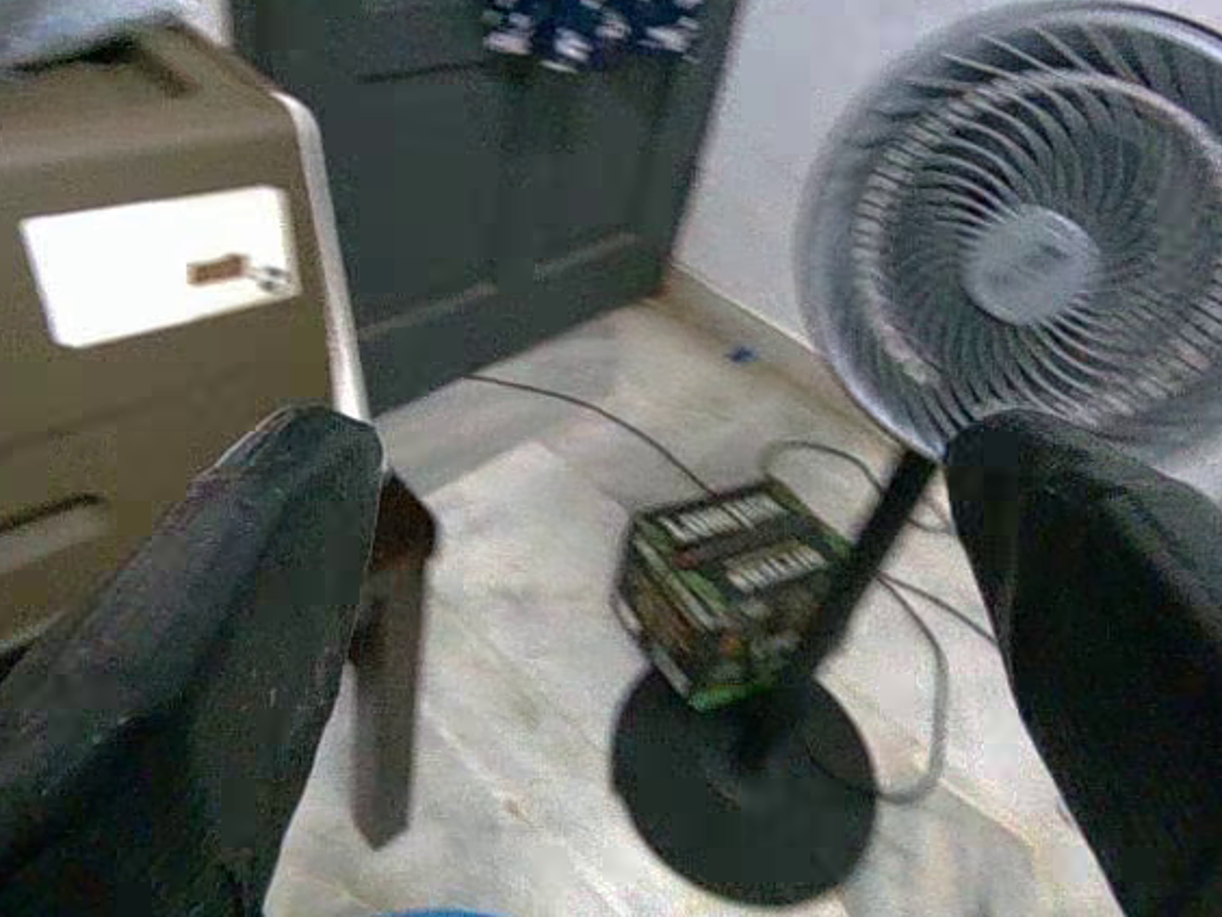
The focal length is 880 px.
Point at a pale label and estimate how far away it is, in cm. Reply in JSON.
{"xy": [159, 265], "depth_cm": 35.9}
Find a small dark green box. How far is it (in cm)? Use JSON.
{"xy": [731, 584], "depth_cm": 93.6}
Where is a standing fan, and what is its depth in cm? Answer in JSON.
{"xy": [1034, 265], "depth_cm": 46.0}
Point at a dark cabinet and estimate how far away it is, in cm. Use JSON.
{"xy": [514, 94], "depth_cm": 112.5}
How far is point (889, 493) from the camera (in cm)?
69.3
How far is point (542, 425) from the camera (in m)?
1.30
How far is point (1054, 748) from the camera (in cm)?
8.1
